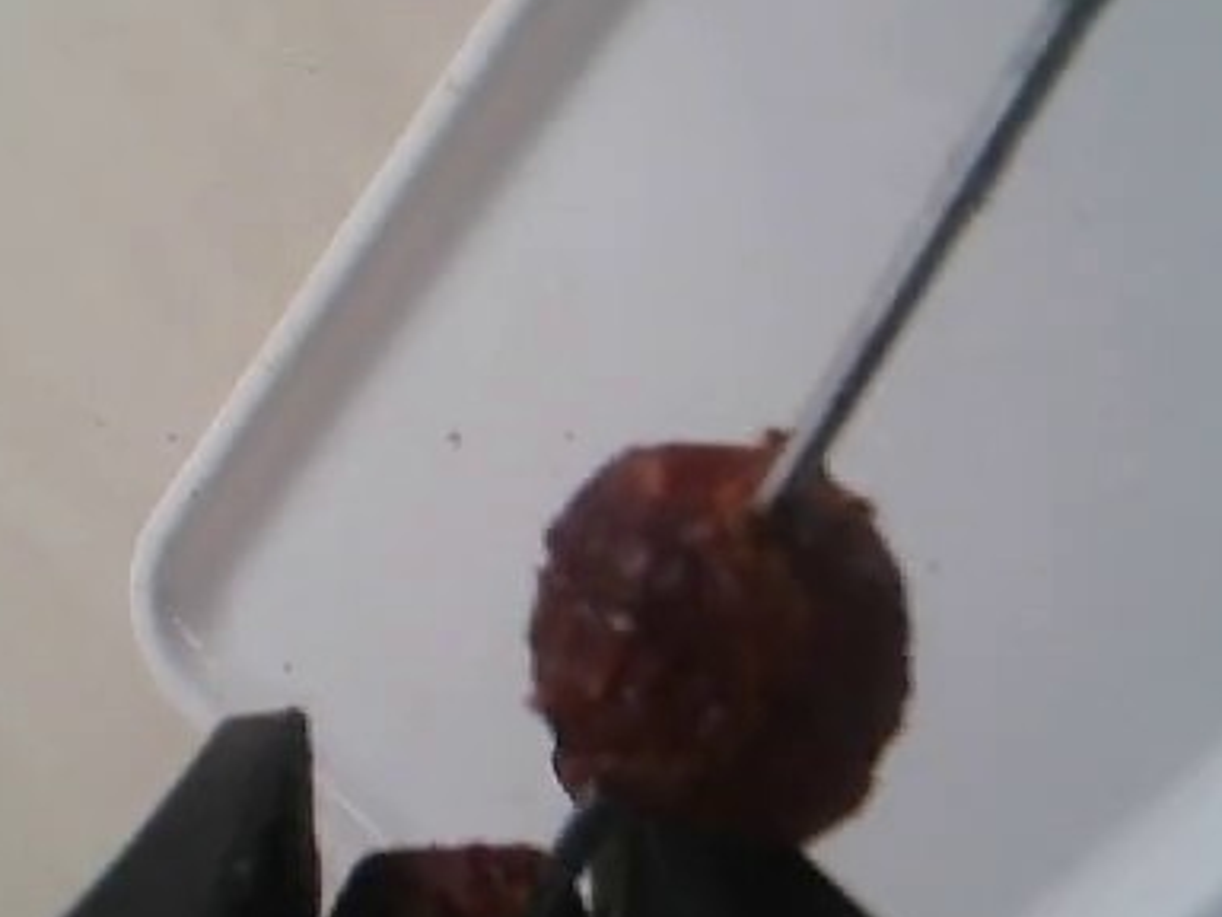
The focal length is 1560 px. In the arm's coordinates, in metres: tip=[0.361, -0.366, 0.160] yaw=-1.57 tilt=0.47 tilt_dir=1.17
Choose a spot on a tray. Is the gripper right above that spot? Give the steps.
Tray: pixel (1153, 444)
Where the gripper would land: (452, 824)
Gap right in the picture ≈ 0.046 m
Gap up in the picture ≈ 0.002 m
Picture right, in the arm's axes = (cos(yaw), sin(yaw)) = (cos(-1.57), sin(-1.57)) = (0.001, -1.000)
Picture up, in the arm's axes = (-sin(yaw), cos(yaw)) = (1.000, 0.001)
Move = gap right × picture right + gap up × picture up = 0.046 × (0.001, -1.000) + 0.002 × (1.000, 0.001) = (0.002, -0.046) m
New position = tip + move = (0.361, -0.366) + (0.002, -0.046) = (0.363, -0.412) m
Distance to move = √(0.002² + (-0.046)²) = 0.046 m
Lined up (within 0.02 m)? 0.046 ≥ 0.02, so no
